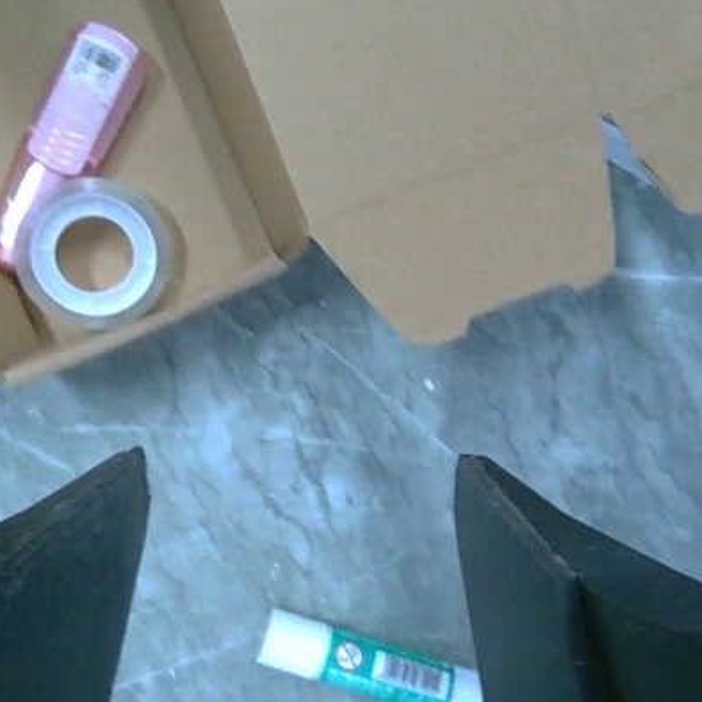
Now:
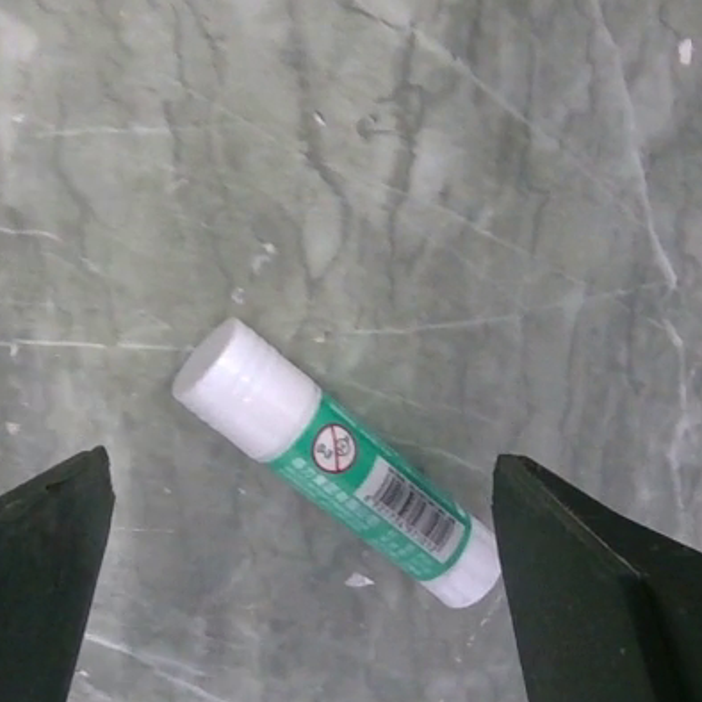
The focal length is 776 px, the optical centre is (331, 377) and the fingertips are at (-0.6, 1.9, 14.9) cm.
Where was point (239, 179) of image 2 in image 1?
[247, 538]
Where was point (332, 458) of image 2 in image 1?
[349, 661]
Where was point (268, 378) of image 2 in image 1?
[301, 632]
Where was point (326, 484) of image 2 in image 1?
[353, 677]
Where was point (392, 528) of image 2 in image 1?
[403, 689]
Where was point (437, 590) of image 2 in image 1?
out of view
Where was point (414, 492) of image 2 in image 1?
[407, 663]
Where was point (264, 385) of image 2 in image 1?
[300, 637]
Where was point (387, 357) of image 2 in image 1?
[365, 594]
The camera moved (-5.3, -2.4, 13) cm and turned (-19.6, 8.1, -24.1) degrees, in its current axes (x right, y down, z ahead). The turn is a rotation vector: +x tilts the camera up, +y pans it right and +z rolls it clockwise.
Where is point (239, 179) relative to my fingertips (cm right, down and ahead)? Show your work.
In image 1: (247, 538)
Lens distortion: small
Without the rotation = (247, 538) rotated by (19.6, -8.1, 24.1) degrees = (132, 204)
Disparity in x = 132 − 239 = -107 px
Pixels from centre = 132 − 331 = -199 px
Depth = (focal length × move right − pixels from centre × move ahead) / disparity = (776 × (-5.3) − (-199) × 13) / (-107) = (-4112.8 − (-2587)) / (-107) = -1525.8 / (-107) = 14.3 cm
Right of the camera = (x − centre x) × depth / focal length = (239 − 331) × 14.3 / 776 = -1.7 cm
Down from the camera = (y − centre y) × depth / focal length = (179 − 377) × 14.3 / 776 = -3.6 cm
From the fingertips = (right, down, depth) − fingertips = (-1.7, -3.6, 14.3) − (-0.6, 1.9, 14.9) = (-1.1, -5.5, -0.6) cm
If I closed now, would that point be between the fingertips? no
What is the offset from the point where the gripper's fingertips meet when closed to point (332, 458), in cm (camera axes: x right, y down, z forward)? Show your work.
In image 1: (349, 661)
Lens distortion: small
Without the rotation = (349, 661) rotated by (19.6, -8.1, 24.1) degrees = (184, 354)
Disparity in x = 184 − 332 = -148 px
Pixels from centre = 184 − 331 = -147 px
Depth = (focal length × move right − pixels from centre × move ahead) / disparity = (776 × (-5.3) − (-147) × 13) / (-148) = (-4112.8 − (-1911)) / (-148) = -2201.8 / (-148) = 14.9 cm
Right of the camera = (x − centre x) × depth / focal length = (332 − 331) × 14.9 / 776 = 0.0 cm
Down from the camera = (y − centre y) × depth / focal length = (458 − 377) × 14.9 / 776 = 1.6 cm
From the fingertips = (right, down, depth) − fingertips = (0.0, 1.6, 14.9) − (-0.6, 1.9, 14.9) = (0.6, -0.3, 0.0) cm
If I closed now, would that point be between the fingertips? yes
